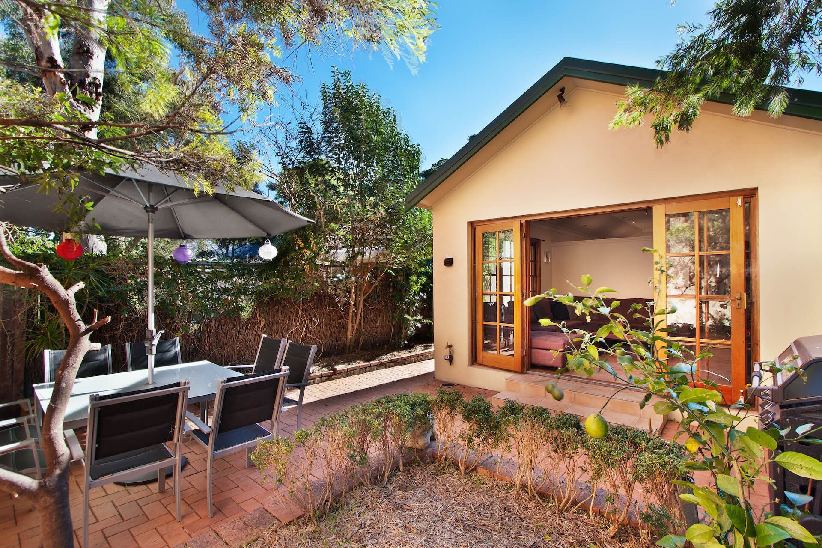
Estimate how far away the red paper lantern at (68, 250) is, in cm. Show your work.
Endpoints: (55, 249), (84, 249)
Actual span ≈ 21.2 cm
Apparent span = 84 - 55 = 29 px
Focal length ≈ 380 px
Depth = focal length × actual span / apparent span = 380 × 21.2 / 29 = 277.8 cm
